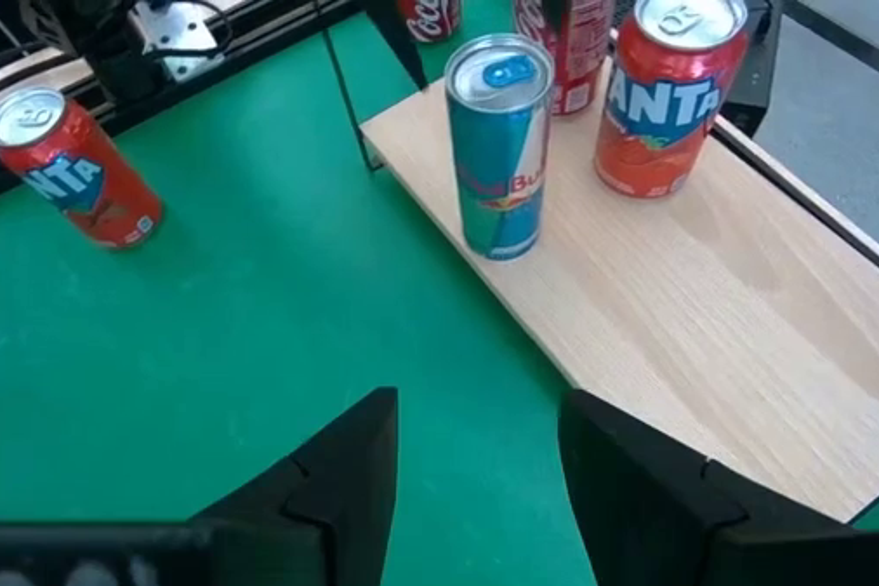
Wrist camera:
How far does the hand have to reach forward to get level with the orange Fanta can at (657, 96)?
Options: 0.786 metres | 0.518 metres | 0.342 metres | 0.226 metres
0.226 metres
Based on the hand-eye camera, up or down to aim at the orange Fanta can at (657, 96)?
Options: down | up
up
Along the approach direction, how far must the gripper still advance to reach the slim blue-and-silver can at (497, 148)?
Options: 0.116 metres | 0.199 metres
0.199 metres
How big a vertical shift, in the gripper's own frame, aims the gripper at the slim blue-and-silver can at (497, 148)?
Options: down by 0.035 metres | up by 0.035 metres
up by 0.035 metres
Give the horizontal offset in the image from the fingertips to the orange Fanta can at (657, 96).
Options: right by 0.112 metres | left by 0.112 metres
right by 0.112 metres
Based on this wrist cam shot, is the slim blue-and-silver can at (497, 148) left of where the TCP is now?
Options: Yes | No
No
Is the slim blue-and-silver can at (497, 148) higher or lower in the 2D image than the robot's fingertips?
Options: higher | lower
higher
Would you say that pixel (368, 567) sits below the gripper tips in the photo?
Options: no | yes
yes
